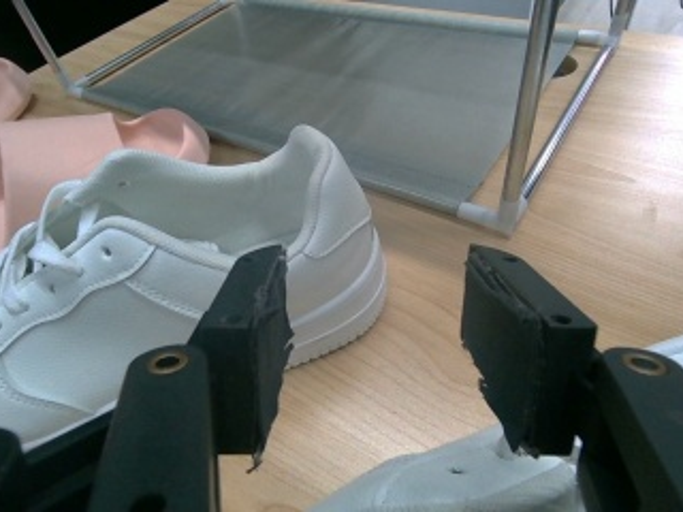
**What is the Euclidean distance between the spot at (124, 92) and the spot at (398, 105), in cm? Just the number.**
28.9

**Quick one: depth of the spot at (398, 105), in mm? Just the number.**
389

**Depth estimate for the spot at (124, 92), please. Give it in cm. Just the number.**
47.5

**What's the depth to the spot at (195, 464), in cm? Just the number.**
5.1

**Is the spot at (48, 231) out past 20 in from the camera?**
No.

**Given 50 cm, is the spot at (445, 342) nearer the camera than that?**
Yes.

